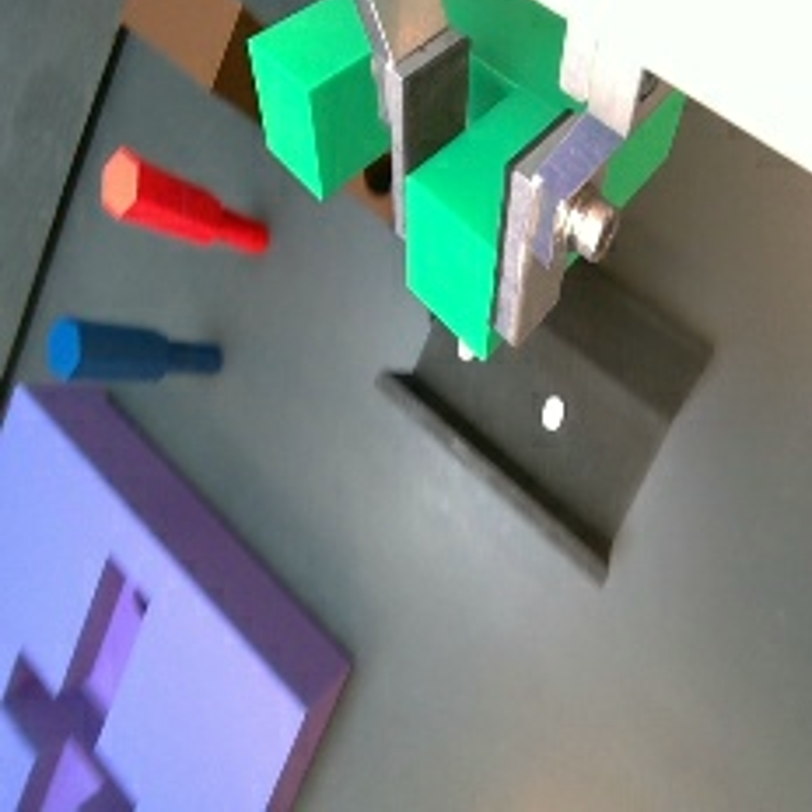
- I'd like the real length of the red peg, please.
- ~9.2 centimeters
